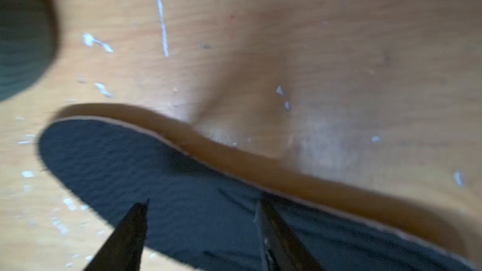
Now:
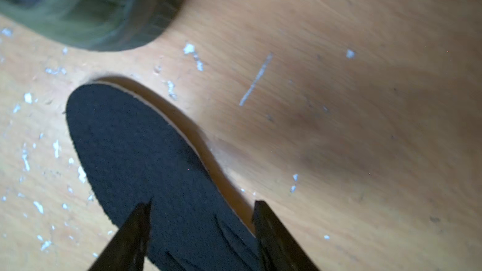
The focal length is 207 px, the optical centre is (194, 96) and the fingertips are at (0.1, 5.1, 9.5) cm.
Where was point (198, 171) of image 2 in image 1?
[175, 156]
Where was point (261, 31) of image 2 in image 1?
out of view
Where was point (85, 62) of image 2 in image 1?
[36, 117]
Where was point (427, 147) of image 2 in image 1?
out of view
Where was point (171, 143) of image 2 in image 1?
[134, 142]
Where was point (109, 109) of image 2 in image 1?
[69, 144]
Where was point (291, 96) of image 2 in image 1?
[208, 3]
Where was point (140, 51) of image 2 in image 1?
[58, 74]
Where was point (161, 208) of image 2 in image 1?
[169, 210]
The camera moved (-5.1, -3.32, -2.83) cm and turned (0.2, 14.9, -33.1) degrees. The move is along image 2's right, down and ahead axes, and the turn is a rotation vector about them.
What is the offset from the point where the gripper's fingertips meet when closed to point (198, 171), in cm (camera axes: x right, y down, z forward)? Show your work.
In image 1: (175, 156)
Lens distortion: small
Corrected for the turn = (175, 156) rotated by (-0.2, -14.9, 33.1) degrees = (88, 124)
Parallax in x = 88 − 198 = -110 px
Pixels from centre = 88 − 194 = -106 px
Depth = (focal length × move right − pixels from centre × move ahead) / parallax = (207 × (-5.1) − (-106) × (-2.83)) / (-110) = (-1055.7 − 299.98) / (-110) = -1355.68 / (-110) = 12.3 cm
Right of the camera ≈ 0.3 cm
Down from the camera ≈ 4.2 cm
From the fingertips = (right, down, depth) − fingertips = (0.3, 4.2, 12.3) − (0.1, 5.1, 9.5) = (0.2, -0.9, 2.8) cm
Between the fingers? no
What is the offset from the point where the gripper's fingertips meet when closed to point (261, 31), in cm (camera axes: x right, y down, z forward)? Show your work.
In image 1: out of view, so can't triangulate
Estimated depth ≈ 11.1 cm
Right of the camera ≈ 3.6 cm
Down from the camera ≈ -3.2 cm
From the fingertips = (right, down, depth) − fingertips = (3.6, -3.2, 11.1) − (0.1, 5.1, 9.5) = (3.5, -8.3, 1.6) cm
Between the fingers? no
